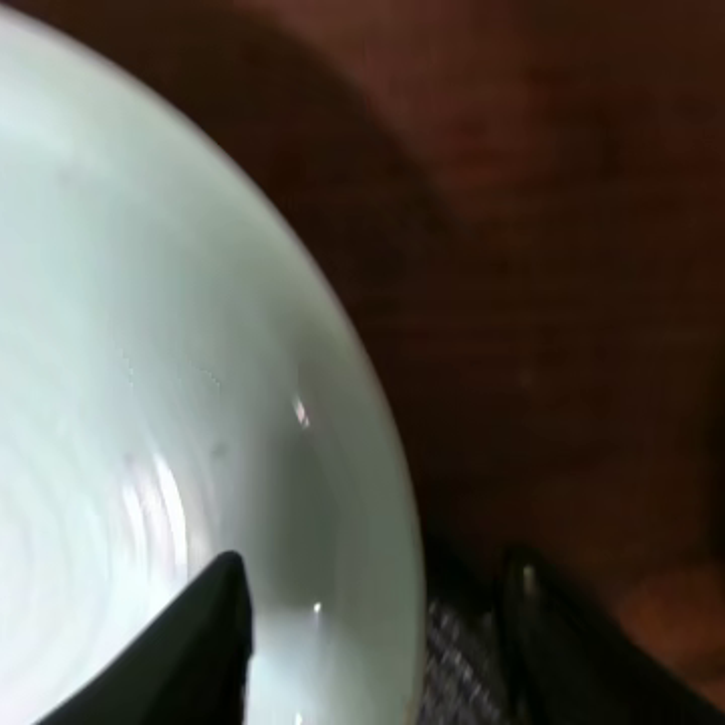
Input: Give the along-axis distance from the fingertip plane to the pale plate at (51, 403). In mm, please. Answer in JSON.
Output: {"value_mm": 28}
Input: so is the pale plate at (51, 403) left of the tool tip or what
Answer in JSON.
Output: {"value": true}
Input: vertical offset of the pale plate at (51, 403) from the tool axis in the gripper's frame? In mm, please. Answer in JSON. Positive means up.
Output: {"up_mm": 17}
